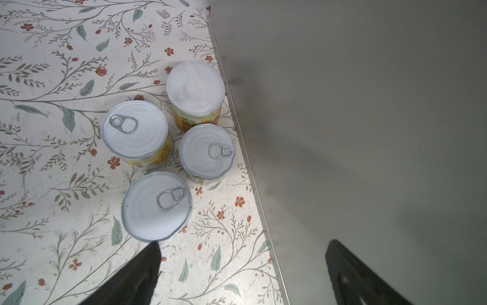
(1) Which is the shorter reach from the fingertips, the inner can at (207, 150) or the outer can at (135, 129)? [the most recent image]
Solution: the inner can
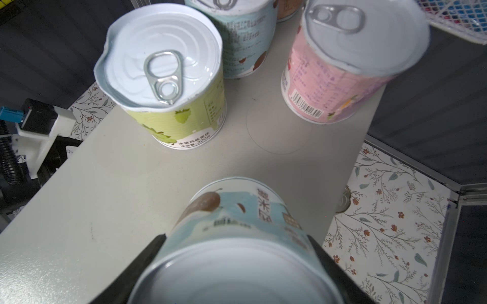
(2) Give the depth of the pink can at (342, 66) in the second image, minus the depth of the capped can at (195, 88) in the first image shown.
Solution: -12.5 cm
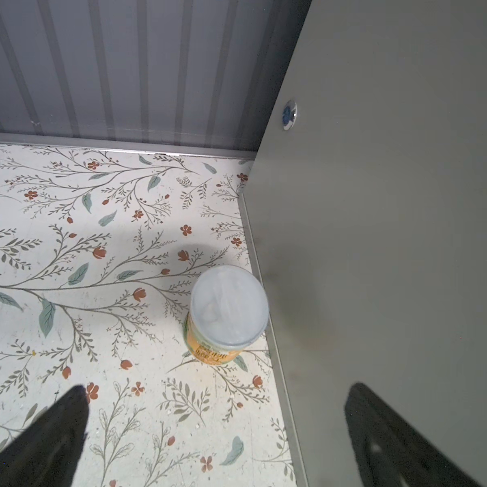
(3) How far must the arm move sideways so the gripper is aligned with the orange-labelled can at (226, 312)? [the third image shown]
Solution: 1.1 cm right
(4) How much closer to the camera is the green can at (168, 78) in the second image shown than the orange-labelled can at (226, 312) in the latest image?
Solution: 15.6 cm
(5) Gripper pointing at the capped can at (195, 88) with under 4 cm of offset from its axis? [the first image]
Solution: no
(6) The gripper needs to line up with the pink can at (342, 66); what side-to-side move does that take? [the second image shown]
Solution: 6.3 cm right
